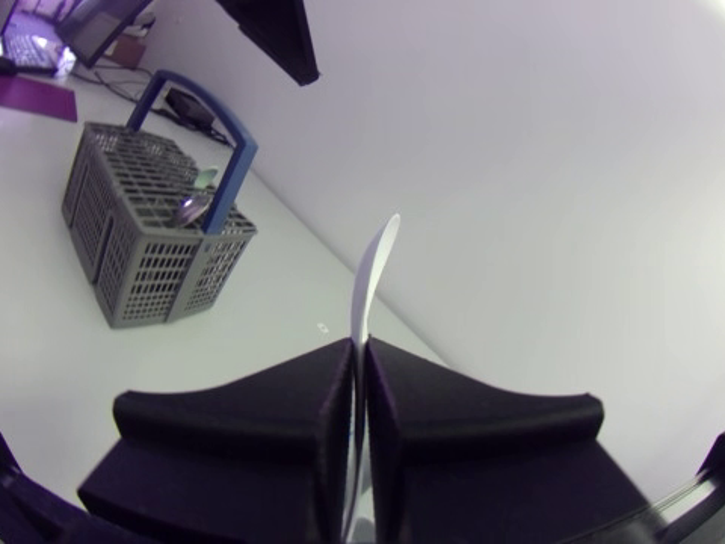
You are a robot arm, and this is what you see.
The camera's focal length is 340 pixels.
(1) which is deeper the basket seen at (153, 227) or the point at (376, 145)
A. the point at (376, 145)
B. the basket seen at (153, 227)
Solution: A
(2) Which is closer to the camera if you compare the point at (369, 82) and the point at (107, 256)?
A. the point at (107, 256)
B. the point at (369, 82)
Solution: A
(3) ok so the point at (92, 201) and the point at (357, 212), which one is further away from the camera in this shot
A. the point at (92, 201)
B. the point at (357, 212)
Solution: B
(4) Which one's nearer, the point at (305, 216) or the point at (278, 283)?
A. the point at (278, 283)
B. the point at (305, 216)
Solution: A
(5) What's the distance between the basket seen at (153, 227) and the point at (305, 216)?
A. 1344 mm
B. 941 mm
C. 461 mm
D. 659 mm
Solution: D
